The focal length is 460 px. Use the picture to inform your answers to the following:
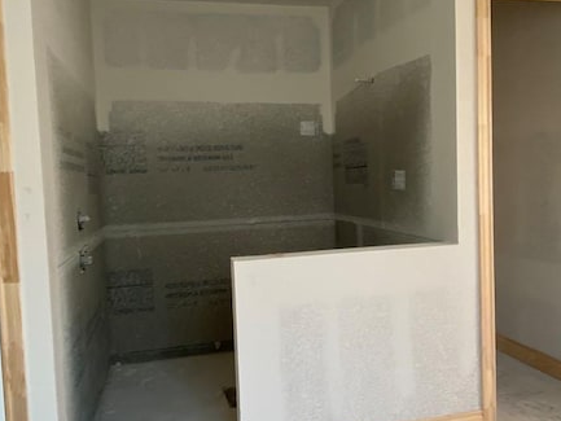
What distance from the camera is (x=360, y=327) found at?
237 centimetres

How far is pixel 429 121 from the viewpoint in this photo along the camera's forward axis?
2.66 meters

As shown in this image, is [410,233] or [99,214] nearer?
[410,233]

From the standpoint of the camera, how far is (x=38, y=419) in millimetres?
2041

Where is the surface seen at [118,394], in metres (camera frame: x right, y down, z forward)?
(-1.15, 1.30, 3.27)

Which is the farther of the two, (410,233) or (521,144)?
(521,144)

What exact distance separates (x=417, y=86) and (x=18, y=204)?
2.20 metres

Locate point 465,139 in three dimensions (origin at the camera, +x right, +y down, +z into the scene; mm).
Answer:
(970, -375, 2450)

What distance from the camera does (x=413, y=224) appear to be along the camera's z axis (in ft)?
9.42

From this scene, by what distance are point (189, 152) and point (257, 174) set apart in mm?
611

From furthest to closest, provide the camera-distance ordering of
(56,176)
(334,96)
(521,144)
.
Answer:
1. (334,96)
2. (521,144)
3. (56,176)

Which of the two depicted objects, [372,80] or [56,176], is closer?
[56,176]

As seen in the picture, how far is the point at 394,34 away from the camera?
9.68ft

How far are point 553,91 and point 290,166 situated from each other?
2046mm

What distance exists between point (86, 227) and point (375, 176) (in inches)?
79.8

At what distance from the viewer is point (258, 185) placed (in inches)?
160

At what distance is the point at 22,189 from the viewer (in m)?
1.98

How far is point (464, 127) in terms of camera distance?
245cm

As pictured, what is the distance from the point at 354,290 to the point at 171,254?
204cm

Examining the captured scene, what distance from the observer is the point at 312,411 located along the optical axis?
2.32 meters

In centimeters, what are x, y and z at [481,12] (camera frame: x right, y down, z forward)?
(104, -103, 242)

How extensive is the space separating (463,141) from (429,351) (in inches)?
44.1

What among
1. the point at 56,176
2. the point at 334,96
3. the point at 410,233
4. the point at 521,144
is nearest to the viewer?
the point at 56,176
